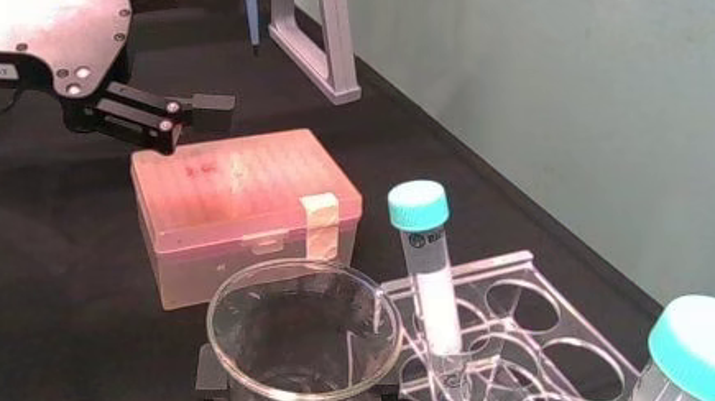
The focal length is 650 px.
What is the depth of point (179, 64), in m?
0.620
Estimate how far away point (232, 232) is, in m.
0.336
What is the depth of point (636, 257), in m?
0.817
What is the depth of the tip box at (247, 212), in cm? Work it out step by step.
True span ≈ 12.0 cm
Endpoints: (144, 234), (358, 189)
Span in the image = √((358 − 144)² + (234 − 189)²) = 219 px
Distance = focal length × true span / span in the image = 650 × 12.0 / 219 = 35.6 cm
